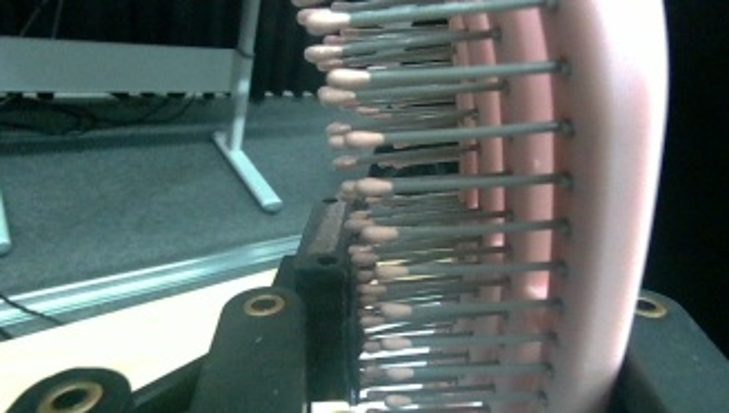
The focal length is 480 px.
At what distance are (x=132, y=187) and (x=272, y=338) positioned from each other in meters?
1.61

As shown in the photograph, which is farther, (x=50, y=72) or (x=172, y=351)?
(x=50, y=72)

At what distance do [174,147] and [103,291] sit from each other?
0.72m

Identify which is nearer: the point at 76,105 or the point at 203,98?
the point at 76,105

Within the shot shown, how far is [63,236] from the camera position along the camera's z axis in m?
1.28

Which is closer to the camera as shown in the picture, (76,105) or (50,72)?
(50,72)

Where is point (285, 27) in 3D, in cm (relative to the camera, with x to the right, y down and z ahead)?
(-33.9, -77.2, 210.5)

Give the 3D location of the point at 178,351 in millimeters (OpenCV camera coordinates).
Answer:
(-146, 115, 382)

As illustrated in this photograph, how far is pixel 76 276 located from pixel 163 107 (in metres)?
0.98

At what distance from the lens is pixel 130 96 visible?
1964mm

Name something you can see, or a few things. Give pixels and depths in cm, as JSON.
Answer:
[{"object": "hairbrush", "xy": [587, 169], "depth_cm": 5.7}]

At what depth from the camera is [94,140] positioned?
65.91 inches

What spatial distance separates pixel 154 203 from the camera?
1.48 m

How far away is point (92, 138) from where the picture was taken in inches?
66.03

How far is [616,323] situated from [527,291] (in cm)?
1.2

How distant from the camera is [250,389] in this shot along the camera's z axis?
0.06 meters

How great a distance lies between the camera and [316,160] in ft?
6.37

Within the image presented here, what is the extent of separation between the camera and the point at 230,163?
5.721ft
